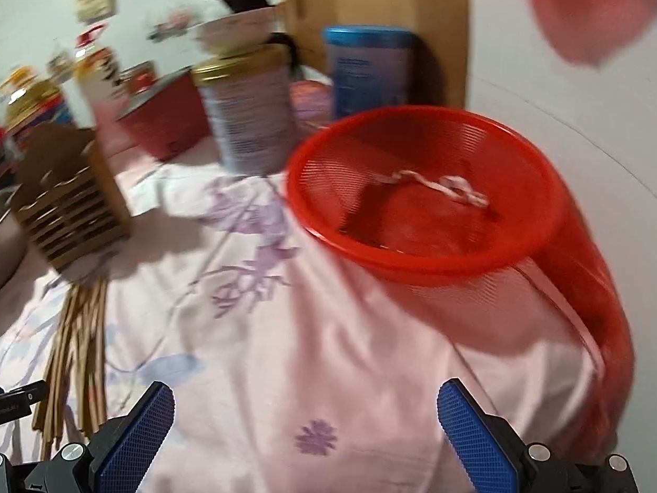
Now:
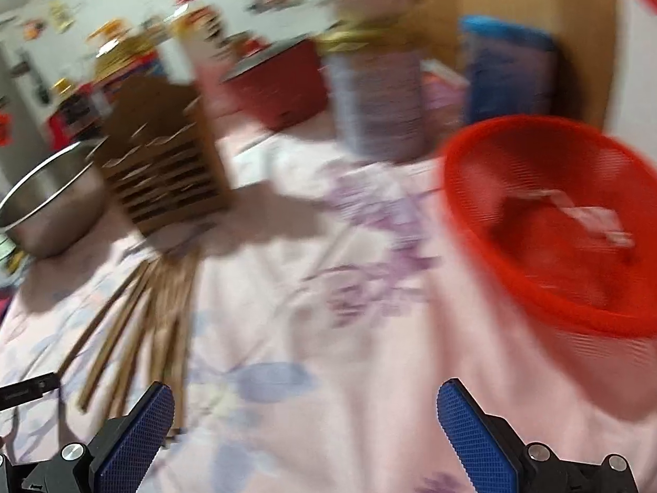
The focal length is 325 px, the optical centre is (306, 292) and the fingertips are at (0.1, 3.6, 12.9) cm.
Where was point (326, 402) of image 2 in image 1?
[213, 380]
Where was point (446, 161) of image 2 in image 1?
[295, 163]
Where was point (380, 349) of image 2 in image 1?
[253, 330]
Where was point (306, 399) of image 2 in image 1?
[198, 380]
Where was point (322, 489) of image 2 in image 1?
[217, 451]
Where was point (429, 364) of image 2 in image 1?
[295, 335]
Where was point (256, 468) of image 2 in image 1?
[165, 442]
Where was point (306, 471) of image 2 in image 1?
[203, 438]
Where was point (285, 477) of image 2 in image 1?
[188, 446]
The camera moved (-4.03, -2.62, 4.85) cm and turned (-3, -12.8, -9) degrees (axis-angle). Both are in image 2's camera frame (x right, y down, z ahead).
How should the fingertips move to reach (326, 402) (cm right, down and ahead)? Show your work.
In image 1: (213, 380)
Lens distortion: small
Corrected for the turn = (213, 380) rotated by (3, 12.8, 9) degrees = (278, 350)
Parallax in y = 350 - 402 = -52 px
Pixels from centre = 350 - 292 = 58 px
Depth = (focal length · move down - pixels from centre · move ahead) / parallax = (325 · (-2.62) - 58 · 4.85) / (-52) = (-851.5 - 281.3) / (-52) = -1132.8 / (-52) = 21.8 cm
Right of the camera ≈ 1.5 cm
Down from the camera ≈ 7.7 cm
Offset = (right, down, depth) - fingertips = (1.5, 7.7, 21.8) - (0.1, 3.6, 12.9) = (1.4, 4.1, 8.9) cm
Between the fingers? no
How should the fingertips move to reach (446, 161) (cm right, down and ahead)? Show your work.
In image 1: (295, 163)
Lens distortion: too large to triangulate
Depth by eye ≈ 23.2 cm
Right of the camera ≈ 11.5 cm
Down from the camera ≈ -10.7 cm
Offset = (right, down, depth) - fingertips = (11.5, -10.7, 23.2) - (0.1, 3.6, 12.9) = (11.4, -14.3, 10.3) cm
Between the fingers? no
